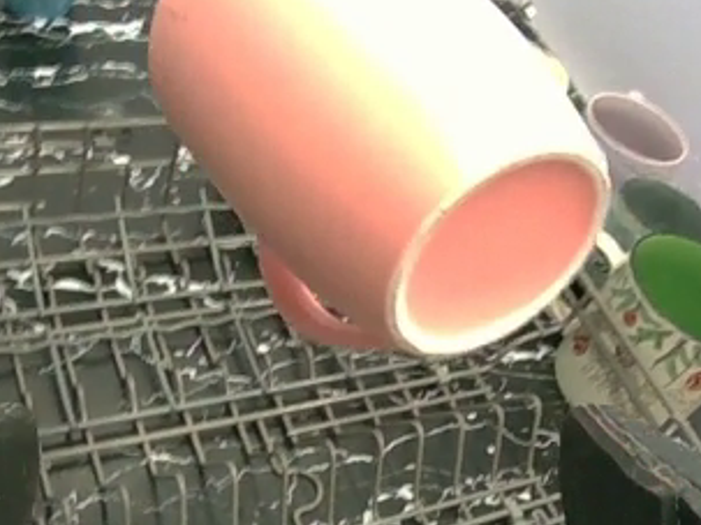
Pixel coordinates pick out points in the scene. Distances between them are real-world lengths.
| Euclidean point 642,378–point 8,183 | 44.2 cm |
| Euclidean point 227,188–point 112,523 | 31.8 cm |
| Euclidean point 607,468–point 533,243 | 8.4 cm |
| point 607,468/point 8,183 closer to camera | Point 607,468 |
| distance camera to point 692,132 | 83.7 cm |
